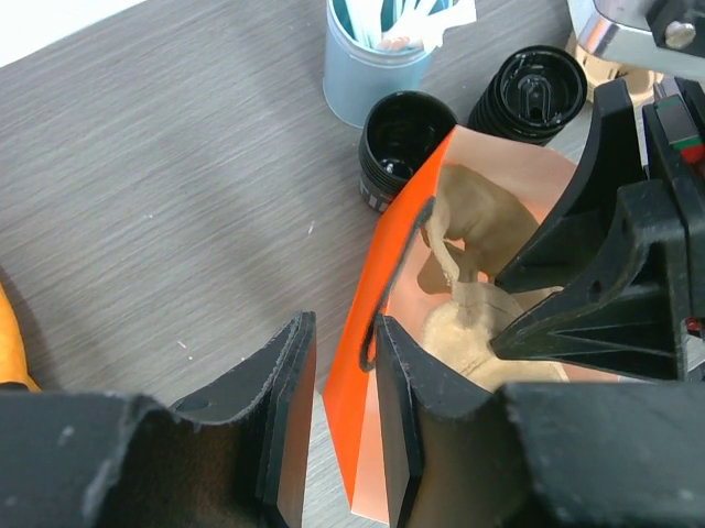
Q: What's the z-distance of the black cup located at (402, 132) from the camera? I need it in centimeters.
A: The depth is 40.2cm.
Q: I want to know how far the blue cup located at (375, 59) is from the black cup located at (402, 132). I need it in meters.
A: Best guess: 0.068m.
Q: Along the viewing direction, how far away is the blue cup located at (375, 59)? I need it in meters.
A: 0.367m from the camera.
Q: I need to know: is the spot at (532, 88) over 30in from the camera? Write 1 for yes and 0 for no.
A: 0
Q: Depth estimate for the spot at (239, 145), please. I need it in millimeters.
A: Roughly 491mm from the viewpoint.
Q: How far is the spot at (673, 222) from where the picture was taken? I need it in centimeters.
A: Its depth is about 12.1cm.
